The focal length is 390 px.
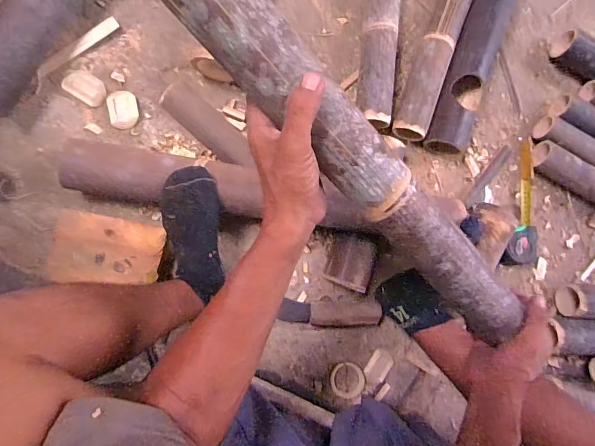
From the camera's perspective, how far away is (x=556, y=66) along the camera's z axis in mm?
838

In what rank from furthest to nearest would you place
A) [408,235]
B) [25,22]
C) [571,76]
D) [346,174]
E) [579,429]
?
[571,76] > [25,22] > [579,429] > [408,235] > [346,174]

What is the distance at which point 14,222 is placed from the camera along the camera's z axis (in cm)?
63.0

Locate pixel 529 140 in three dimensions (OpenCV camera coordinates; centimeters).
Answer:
(48.8, -17.3, 82.3)

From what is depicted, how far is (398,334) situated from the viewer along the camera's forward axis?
2.495 feet

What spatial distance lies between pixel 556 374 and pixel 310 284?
1.796 ft

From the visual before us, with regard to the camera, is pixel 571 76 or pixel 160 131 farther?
pixel 571 76

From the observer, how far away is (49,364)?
31.5 centimetres

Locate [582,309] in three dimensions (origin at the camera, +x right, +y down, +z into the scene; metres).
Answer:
(0.574, 0.175, 0.796)

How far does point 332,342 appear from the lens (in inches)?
28.48

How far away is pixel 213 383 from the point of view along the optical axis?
13.40 inches

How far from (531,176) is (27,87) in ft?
3.12

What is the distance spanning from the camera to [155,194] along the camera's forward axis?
631mm

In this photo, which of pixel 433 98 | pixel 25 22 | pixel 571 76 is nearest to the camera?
pixel 25 22

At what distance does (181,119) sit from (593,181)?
0.84 meters

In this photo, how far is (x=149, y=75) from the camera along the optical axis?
0.68 m

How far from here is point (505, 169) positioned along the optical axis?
82.1cm

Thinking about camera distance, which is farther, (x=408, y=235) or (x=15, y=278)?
(x=15, y=278)

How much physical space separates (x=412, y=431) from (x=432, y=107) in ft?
1.79

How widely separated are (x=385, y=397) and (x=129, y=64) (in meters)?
0.76

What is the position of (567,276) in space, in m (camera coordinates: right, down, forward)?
(0.578, 0.114, 0.843)

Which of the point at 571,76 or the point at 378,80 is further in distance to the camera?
the point at 571,76

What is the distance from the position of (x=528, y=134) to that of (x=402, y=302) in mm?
467
